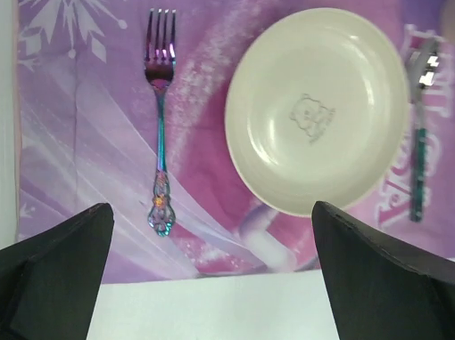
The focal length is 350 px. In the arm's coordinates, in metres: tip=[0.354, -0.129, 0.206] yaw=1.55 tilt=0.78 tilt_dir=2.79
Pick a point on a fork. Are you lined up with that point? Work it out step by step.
Fork: pixel (160, 56)
Where the gripper would land if lowered vertically: (153, 161)
Offset right in the image: about 0.007 m
Offset up in the image: about 0.093 m
Image right, in the arm's axes = (cos(yaw), sin(yaw)) = (cos(1.55), sin(1.55)) = (0.021, 1.000)
Image up, in the arm's axes = (-sin(yaw), cos(yaw)) = (-1.000, 0.021)
Move = offset right * image right + offset up * image up = 0.007 * (0.021, 1.000) + 0.093 * (-1.000, 0.021) = (-0.093, 0.009) m
New position = tip + move = (0.354, -0.129) + (-0.093, 0.009) = (0.261, -0.120) m
Distance to move = sqrt((-0.093)^2 + 0.009^2) = 0.093 m
Lined up (within 0.02 m)? 0.093 >= 0.02, so no
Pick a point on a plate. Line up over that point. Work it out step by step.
Plate: pixel (316, 120)
Where the gripper would land if lowered vertically: (153, 161)
Offset right in the image: about 0.163 m
Offset up in the image: about 0.035 m
Image right, in the arm's axes = (cos(yaw), sin(yaw)) = (cos(1.55), sin(1.55)) = (0.021, 1.000)
Image up, in the arm's axes = (-sin(yaw), cos(yaw)) = (-1.000, 0.021)
Move = offset right * image right + offset up * image up = 0.163 * (0.021, 1.000) + 0.035 * (-1.000, 0.021) = (-0.032, 0.164) m
New position = tip + move = (0.354, -0.129) + (-0.032, 0.164) = (0.322, 0.035) m
Distance to move = sqrt((-0.032)^2 + 0.164^2) = 0.167 m
Lined up before moving (within 0.02 m)? 0.167 >= 0.02, so no
